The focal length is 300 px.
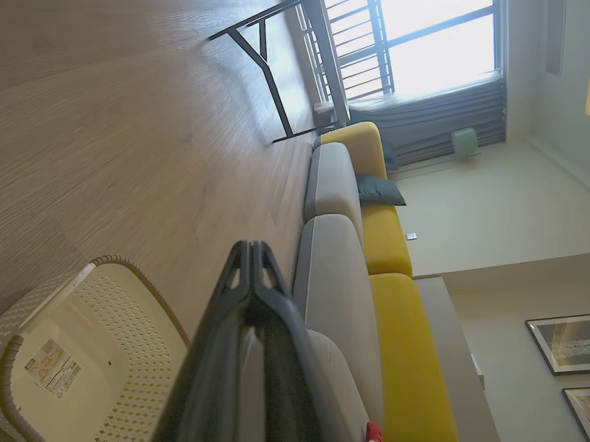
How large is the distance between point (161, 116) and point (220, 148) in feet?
1.050

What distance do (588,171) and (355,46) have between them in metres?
2.399

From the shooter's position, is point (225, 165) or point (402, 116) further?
point (402, 116)

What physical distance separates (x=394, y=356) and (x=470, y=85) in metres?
2.889

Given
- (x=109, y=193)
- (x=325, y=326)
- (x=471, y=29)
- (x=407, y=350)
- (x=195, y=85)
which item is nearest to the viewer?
(x=109, y=193)

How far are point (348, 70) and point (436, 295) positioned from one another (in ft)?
8.515

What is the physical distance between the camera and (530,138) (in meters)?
3.322

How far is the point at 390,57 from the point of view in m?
3.323

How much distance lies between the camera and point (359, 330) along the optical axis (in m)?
1.234

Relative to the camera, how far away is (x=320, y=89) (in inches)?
137.45

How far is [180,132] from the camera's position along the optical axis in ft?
2.881

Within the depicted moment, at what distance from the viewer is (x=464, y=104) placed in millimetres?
3289

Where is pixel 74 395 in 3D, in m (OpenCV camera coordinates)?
(-0.344, 0.276, 0.431)

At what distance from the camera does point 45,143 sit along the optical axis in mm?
472

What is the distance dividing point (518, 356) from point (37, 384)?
8.096 feet

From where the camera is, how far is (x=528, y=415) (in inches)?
69.01

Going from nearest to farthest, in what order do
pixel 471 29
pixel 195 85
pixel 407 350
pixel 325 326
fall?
pixel 195 85, pixel 325 326, pixel 407 350, pixel 471 29

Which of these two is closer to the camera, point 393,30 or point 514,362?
point 514,362

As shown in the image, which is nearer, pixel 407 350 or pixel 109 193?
pixel 109 193

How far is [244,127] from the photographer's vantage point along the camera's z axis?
137.9 centimetres

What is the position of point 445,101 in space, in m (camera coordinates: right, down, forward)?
(1.582, -1.269, 3.298)

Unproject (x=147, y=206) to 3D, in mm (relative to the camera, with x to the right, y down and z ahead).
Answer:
(-357, -35, 686)

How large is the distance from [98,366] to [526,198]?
3.236 meters
